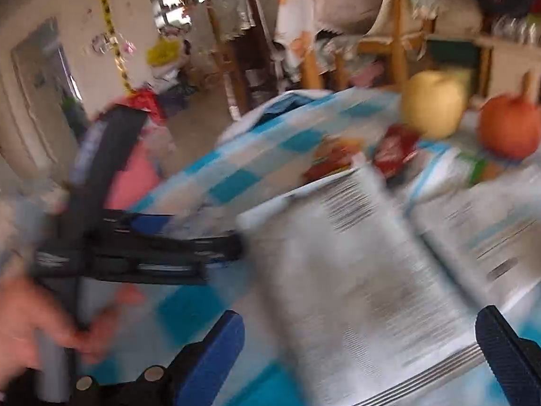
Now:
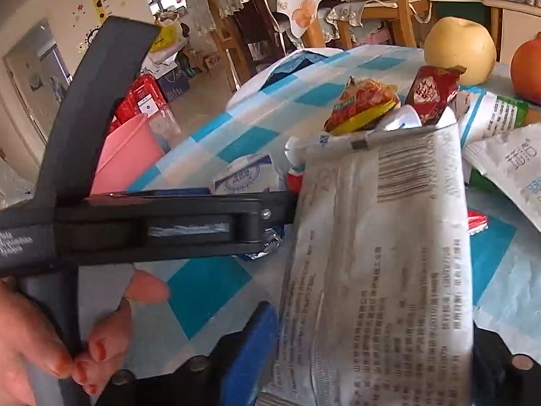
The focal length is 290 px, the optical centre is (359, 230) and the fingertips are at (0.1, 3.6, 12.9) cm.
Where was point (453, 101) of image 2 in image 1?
[412, 161]
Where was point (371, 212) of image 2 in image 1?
[316, 262]
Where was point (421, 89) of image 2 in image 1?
[386, 147]
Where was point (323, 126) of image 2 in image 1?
[299, 179]
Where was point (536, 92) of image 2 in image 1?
[499, 146]
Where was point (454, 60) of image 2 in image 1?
[423, 116]
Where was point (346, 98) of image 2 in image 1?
[319, 156]
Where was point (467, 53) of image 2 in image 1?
[435, 109]
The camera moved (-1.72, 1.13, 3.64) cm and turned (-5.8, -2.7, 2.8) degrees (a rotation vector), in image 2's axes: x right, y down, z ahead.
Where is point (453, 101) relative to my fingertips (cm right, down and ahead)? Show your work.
Same point in image 1: (412, 161)
Lens distortion: too large to triangulate
Depth by eye ≈ 20.1 cm
Right of the camera ≈ 7.3 cm
Down from the camera ≈ -10.0 cm
From the fingertips = (right, down, depth) − fingertips = (7.3, -10.0, 20.1) − (0.1, 3.6, 12.9) = (7.2, -13.6, 7.2) cm
Between the fingers? no
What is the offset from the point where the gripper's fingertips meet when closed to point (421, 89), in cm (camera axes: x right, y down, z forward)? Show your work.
Same point in image 1: (386, 147)
Lens distortion: too large to triangulate
Depth by eye ≈ 20.7 cm
Right of the camera ≈ 4.9 cm
Down from the camera ≈ -11.2 cm
From the fingertips = (right, down, depth) − fingertips = (4.9, -11.2, 20.7) − (0.1, 3.6, 12.9) = (4.8, -14.8, 7.8) cm
Between the fingers? no
